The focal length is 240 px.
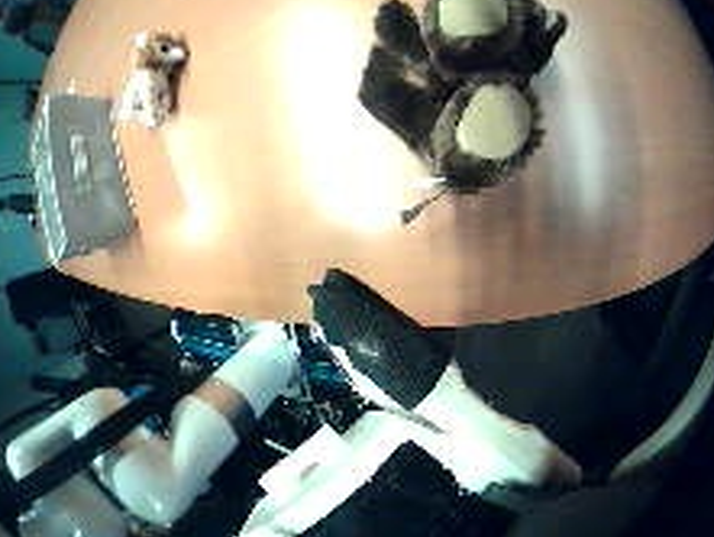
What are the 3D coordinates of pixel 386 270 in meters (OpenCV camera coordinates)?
(0.033, 0.002, 0.281)

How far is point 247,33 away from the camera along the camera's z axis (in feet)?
0.650

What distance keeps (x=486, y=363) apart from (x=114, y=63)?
1860mm

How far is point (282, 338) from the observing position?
0.395m

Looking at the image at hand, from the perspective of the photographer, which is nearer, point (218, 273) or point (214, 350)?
point (218, 273)

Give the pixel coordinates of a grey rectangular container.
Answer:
[82,166]

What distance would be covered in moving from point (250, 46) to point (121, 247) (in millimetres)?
555

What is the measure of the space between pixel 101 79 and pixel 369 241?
75.4cm

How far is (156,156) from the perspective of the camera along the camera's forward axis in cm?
29.5

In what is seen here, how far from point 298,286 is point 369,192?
15.3 centimetres

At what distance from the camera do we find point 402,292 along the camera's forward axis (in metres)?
0.287

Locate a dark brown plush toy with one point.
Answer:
[457,85]

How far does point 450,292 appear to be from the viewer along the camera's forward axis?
0.901ft

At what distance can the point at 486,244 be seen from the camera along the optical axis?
24.7cm

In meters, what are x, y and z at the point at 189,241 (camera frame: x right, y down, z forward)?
(-0.278, -0.038, 0.338)

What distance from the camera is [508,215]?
231 mm

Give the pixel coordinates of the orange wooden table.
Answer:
(592, 198)

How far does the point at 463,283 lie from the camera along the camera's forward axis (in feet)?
0.878

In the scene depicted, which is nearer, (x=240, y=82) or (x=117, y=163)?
(x=240, y=82)
